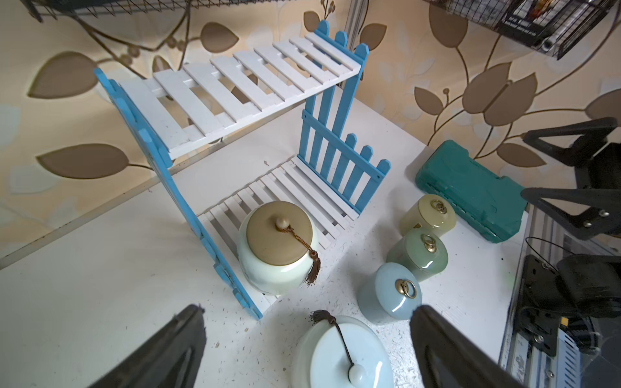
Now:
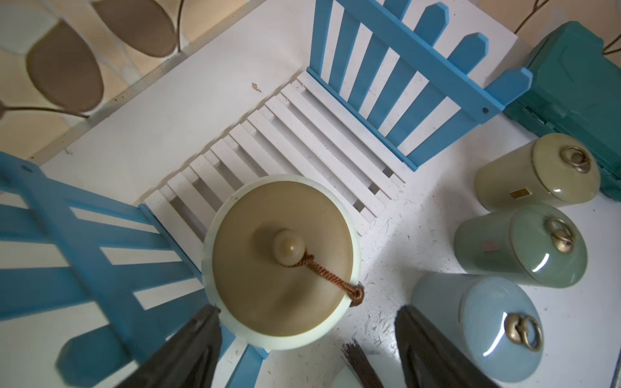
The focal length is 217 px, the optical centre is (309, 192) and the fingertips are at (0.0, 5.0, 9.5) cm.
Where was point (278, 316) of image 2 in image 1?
[275, 253]
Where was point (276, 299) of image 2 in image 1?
[274, 246]
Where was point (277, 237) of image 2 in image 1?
[278, 217]
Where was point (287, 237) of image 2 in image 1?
[282, 217]
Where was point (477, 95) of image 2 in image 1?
[373, 170]
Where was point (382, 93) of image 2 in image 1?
[336, 170]
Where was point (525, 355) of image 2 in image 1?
[408, 301]
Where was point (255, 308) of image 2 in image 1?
[265, 250]
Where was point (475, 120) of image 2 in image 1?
[377, 182]
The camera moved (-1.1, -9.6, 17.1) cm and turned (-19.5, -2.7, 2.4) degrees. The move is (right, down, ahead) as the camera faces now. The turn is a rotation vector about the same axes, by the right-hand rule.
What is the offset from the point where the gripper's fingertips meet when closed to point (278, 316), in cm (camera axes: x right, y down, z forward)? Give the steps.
Same point in image 1: (275, 253)
Lens distortion: small
Without the rotation = (275, 253) rotated by (19.5, 2.7, -2.4) degrees = (287, 179)
Parallax in y = 179 - 316 = -137 px
Pixels from centre = 179 - 192 = -13 px
Depth = (focal length · move down - pixels from centre · move ahead) / parallax = (217 · (-9.6) - (-13) · 17.1) / (-137) = (-2083.2 - (-222.3)) / (-137) = -1860.9 / (-137) = 13.6 cm
Right of the camera ≈ -2.0 cm
Down from the camera ≈ 7.3 cm
Offset = (right, down, depth) - fingertips = (-2.0, 7.3, 13.6) - (0.0, 5.0, 9.5) = (-2.0, 2.3, 4.1) cm
Between the fingers? no
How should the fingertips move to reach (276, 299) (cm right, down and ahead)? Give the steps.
Same point in image 1: (274, 246)
Lens distortion: small
Without the rotation = (274, 246) rotated by (19.5, 2.7, -2.4) degrees = (286, 172)
Parallax in y = 172 - 299 = -127 px
Pixels from centre = 172 - 192 = -20 px
Depth = (focal length · move down - pixels from centre · move ahead) / parallax = (217 · (-9.6) - (-20) · 17.1) / (-127) = (-2083.2 - (-342)) / (-127) = -1741.2 / (-127) = 13.7 cm
Right of the camera ≈ -2.1 cm
Down from the camera ≈ 6.3 cm
Offset = (right, down, depth) - fingertips = (-2.1, 6.3, 13.7) - (0.0, 5.0, 9.5) = (-2.1, 1.3, 4.2) cm
Between the fingers? no
